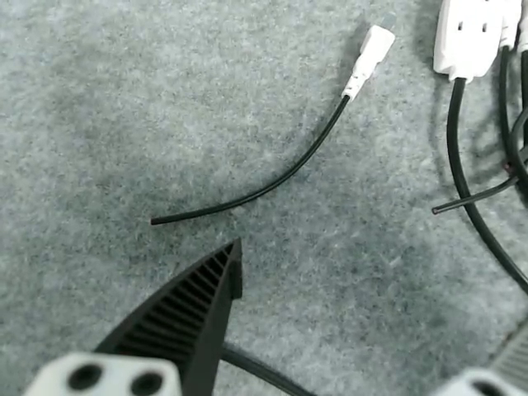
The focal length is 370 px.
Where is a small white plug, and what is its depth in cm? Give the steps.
Location: (380, 39)
Edges: (350, 98), (384, 29)
Size in the image = √((384 − 350)² + (98 − 29)²) = 77 px
True size ≈ 3.9 cm
Distance = focal length × true size ÷ size in the image = 370 × 3.9 ÷ 77 = 18.7 cm
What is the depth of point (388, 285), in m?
0.177
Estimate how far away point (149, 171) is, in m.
0.198
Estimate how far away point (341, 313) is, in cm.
17.5
